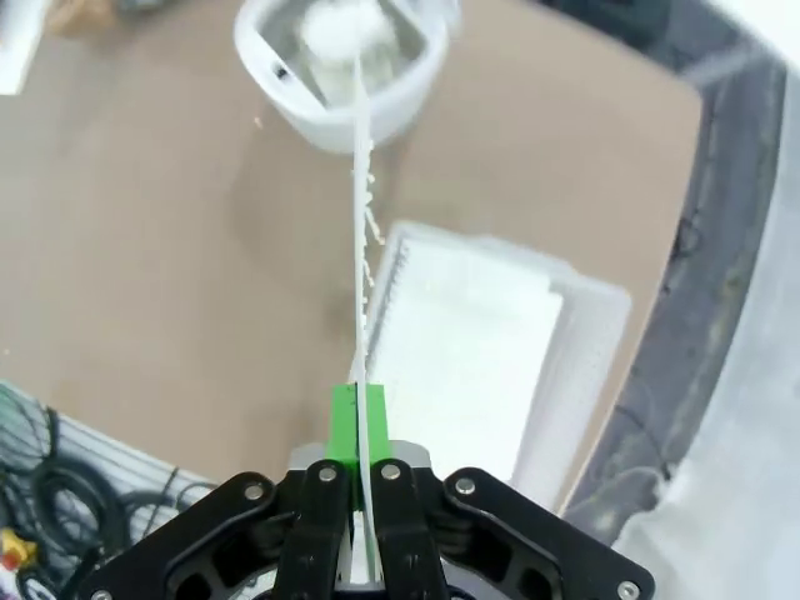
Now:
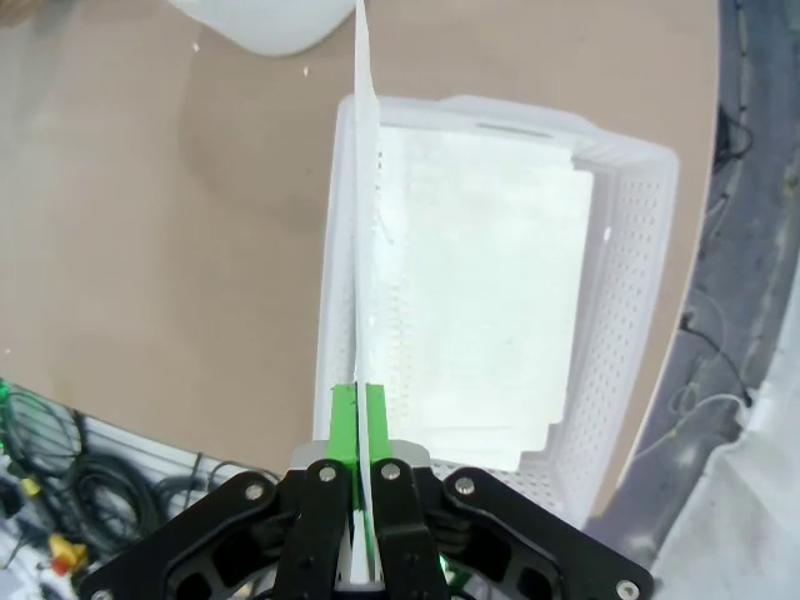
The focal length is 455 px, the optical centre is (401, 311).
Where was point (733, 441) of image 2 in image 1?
[649, 511]
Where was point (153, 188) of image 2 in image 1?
[194, 240]
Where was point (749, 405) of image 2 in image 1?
[667, 479]
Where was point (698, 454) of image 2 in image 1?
[615, 520]
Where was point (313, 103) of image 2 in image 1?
[351, 200]
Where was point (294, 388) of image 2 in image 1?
[294, 432]
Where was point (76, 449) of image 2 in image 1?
[45, 451]
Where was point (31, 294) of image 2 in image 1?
[46, 305]
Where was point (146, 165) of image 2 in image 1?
[191, 218]
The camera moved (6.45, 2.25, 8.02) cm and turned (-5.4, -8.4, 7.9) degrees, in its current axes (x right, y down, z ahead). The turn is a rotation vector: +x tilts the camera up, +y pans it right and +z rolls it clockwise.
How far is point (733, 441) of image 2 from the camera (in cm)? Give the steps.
In image 1: (649, 511)
Lens distortion: too large to triangulate
Depth by eye ≈ 114.5 cm
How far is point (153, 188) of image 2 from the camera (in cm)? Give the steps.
In image 1: (194, 240)
Lens distortion: too large to triangulate
Depth by eye ≈ 34.2 cm
